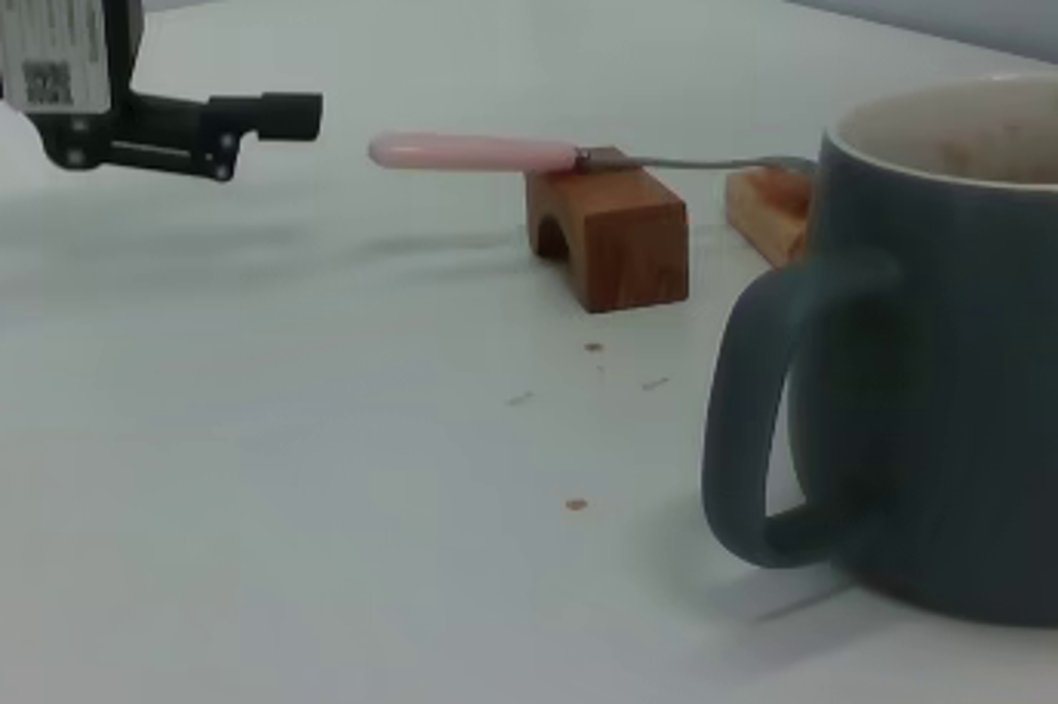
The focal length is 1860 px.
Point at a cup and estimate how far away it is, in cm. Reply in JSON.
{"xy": [1041, 348], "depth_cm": 33.4}
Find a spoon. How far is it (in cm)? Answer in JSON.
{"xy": [512, 149], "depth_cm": 54.5}
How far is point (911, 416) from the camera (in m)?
0.350
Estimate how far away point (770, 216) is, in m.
0.541
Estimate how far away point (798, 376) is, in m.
0.375
